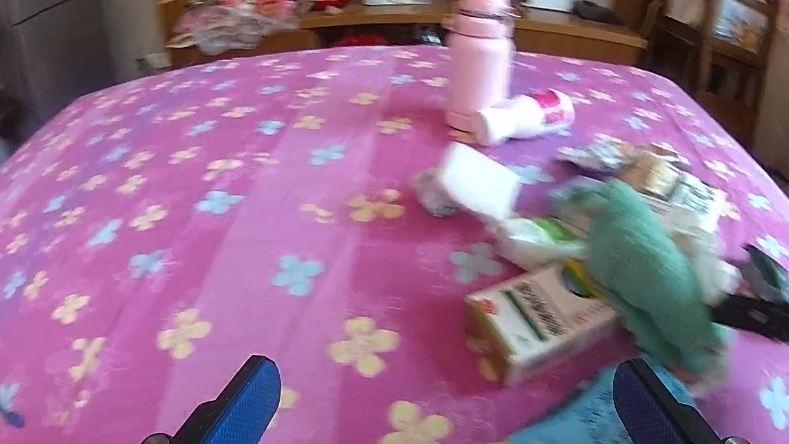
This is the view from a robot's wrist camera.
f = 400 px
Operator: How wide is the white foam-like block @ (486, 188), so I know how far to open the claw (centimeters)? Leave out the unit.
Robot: 4.3
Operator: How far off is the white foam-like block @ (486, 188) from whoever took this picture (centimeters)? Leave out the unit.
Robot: 28.7
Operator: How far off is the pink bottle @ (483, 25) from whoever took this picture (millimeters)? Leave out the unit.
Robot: 351
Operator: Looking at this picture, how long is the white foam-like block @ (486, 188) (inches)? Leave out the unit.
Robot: 2.5
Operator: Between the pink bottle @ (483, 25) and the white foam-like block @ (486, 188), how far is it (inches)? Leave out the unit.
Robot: 7.6
